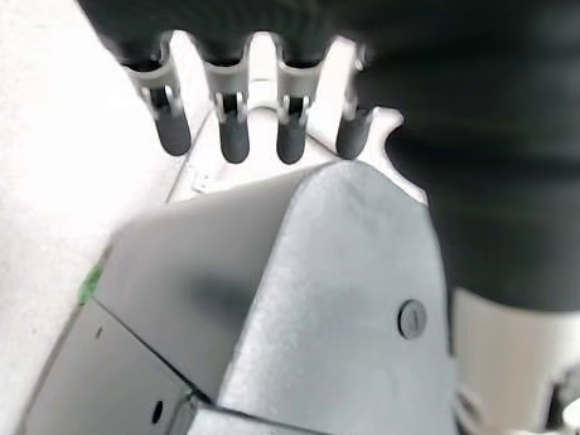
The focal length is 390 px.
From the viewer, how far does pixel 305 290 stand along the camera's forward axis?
6.45 inches

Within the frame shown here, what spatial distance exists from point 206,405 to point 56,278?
17.30 inches

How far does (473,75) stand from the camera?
5.2 centimetres

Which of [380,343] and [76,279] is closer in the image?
[380,343]

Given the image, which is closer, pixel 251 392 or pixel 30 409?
pixel 251 392

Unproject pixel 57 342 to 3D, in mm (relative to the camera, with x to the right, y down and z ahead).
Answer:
(-296, 158, 479)

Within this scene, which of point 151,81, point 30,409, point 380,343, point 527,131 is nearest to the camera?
point 527,131

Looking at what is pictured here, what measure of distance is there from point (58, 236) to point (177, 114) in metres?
0.438

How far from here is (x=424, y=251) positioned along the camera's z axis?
0.211 m

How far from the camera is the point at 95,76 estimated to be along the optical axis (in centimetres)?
55.3

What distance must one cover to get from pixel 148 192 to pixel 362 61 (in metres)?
0.543

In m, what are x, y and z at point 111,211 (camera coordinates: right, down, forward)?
(-0.243, -0.007, 0.538)

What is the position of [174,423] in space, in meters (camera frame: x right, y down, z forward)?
(-0.046, 0.081, 0.145)

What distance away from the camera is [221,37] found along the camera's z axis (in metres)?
0.083

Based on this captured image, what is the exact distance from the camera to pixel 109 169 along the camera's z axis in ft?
1.788

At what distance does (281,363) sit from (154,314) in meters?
0.114

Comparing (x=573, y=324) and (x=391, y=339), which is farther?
(x=391, y=339)

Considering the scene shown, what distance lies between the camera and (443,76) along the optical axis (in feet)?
0.180

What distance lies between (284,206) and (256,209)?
0.025 meters

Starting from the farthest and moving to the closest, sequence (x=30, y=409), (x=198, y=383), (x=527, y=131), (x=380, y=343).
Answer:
(x=30, y=409)
(x=380, y=343)
(x=198, y=383)
(x=527, y=131)

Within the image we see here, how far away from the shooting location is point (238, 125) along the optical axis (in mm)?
163

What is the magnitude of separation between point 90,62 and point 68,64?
2.7 centimetres

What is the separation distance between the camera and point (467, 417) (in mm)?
78
